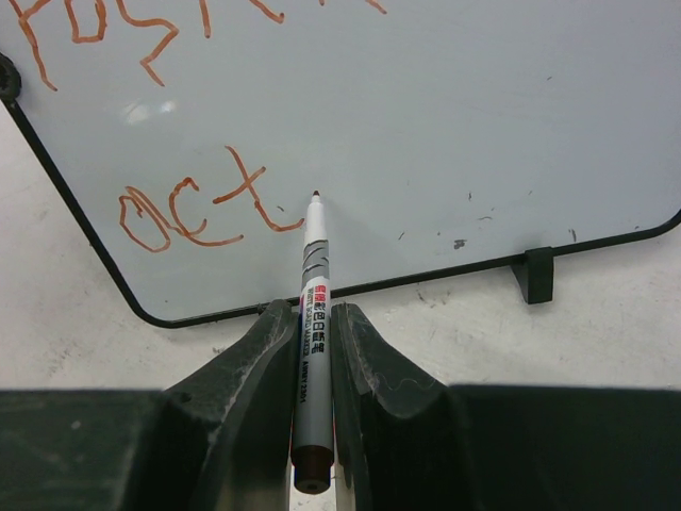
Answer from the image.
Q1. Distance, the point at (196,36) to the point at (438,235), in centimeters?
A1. 14.2 centimeters

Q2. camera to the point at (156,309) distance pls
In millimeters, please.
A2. 259 millimeters

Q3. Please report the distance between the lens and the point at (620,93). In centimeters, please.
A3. 19.5 centimeters

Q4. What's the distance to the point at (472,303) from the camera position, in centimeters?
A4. 26.5 centimeters

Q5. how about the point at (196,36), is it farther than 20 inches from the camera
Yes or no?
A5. no

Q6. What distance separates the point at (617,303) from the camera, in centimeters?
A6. 25.3 centimeters

